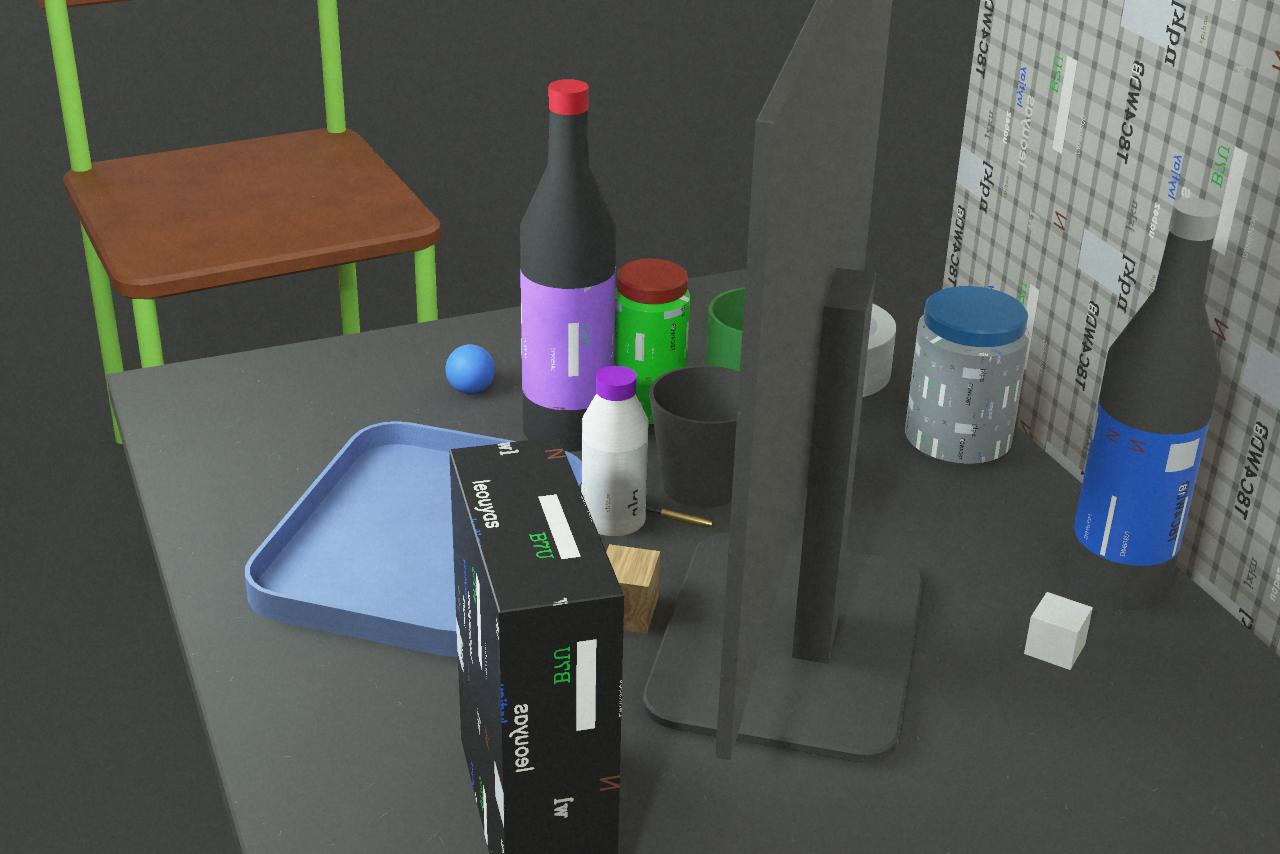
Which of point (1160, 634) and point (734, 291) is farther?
point (734, 291)

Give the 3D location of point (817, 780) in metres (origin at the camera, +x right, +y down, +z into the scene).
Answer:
(0.112, 0.223, 1.059)

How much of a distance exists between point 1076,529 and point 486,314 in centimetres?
61.7

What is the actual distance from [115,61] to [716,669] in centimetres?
346.6

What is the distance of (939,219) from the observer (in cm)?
345.1

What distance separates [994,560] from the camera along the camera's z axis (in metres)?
1.27

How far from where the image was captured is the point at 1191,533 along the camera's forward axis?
1496 mm

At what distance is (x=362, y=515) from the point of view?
1293 millimetres

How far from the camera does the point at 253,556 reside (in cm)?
121.0

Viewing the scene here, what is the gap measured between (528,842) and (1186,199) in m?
0.59

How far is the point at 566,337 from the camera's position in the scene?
4.358ft

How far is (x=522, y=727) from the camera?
2.890 ft

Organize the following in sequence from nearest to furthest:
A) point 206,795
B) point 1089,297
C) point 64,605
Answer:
point 1089,297, point 206,795, point 64,605

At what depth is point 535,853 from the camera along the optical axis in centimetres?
93.1

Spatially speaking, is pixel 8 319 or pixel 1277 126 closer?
pixel 1277 126

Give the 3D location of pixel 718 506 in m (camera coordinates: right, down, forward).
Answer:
(0.062, 0.063, 1.321)

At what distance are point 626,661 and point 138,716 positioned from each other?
45.08 inches
